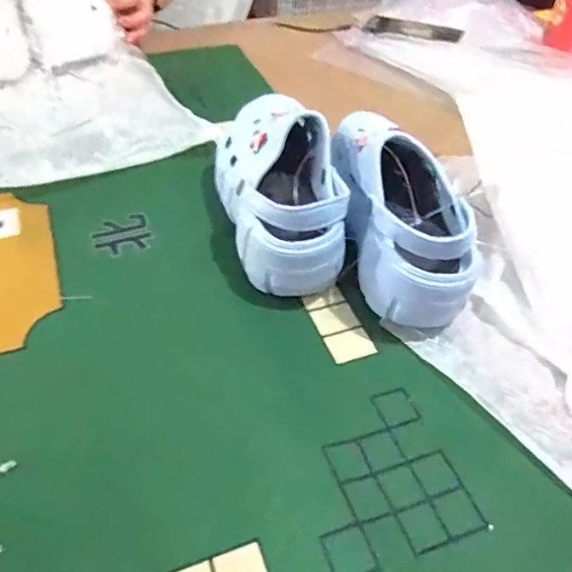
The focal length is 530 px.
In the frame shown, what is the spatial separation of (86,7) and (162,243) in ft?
1.38

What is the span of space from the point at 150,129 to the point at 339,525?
47.5 cm

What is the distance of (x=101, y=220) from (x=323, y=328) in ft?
0.82

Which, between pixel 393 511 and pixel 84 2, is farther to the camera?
pixel 84 2

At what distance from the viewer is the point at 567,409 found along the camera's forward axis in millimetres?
420

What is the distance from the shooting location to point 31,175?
0.55 meters

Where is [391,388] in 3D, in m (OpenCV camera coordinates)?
(0.085, 0.083, 0.427)

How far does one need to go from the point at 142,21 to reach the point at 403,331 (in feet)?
2.08

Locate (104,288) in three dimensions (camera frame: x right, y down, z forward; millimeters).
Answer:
(-161, 2, 469)

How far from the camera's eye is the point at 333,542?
13.24 inches

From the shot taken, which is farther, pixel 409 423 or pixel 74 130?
pixel 74 130

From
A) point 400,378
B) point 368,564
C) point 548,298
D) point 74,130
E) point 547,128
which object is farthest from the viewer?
point 547,128

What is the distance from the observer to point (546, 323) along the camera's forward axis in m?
0.47

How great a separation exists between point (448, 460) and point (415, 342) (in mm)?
103

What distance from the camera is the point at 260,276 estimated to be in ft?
1.52

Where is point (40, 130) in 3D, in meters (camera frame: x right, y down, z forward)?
(-0.269, -0.170, 0.582)

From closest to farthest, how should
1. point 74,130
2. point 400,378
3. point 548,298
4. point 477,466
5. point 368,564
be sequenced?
point 368,564
point 477,466
point 400,378
point 548,298
point 74,130

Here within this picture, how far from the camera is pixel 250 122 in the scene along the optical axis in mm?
554

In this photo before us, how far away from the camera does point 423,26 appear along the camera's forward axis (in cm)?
92.2

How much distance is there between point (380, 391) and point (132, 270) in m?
0.25

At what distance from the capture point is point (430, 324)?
0.45m

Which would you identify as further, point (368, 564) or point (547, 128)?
point (547, 128)

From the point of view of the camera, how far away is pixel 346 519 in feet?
1.14
